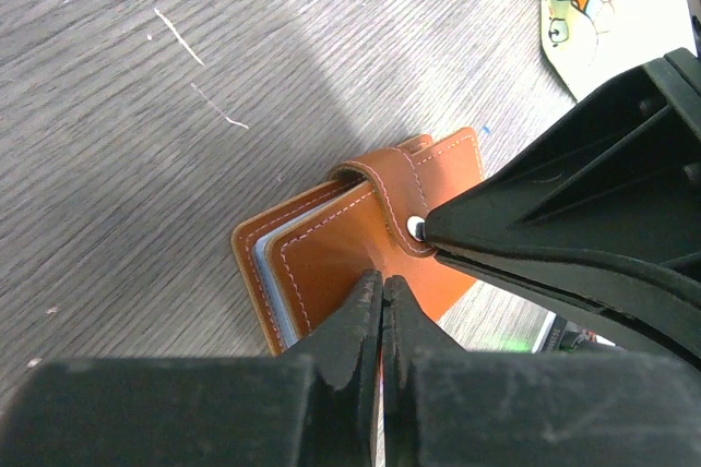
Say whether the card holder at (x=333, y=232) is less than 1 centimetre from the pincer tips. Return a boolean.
false

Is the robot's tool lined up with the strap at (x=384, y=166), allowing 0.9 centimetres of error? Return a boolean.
false

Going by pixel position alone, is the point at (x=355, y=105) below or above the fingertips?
above

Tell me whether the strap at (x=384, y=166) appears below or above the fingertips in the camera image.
above

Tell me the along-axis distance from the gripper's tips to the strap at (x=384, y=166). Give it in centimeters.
3 centimetres

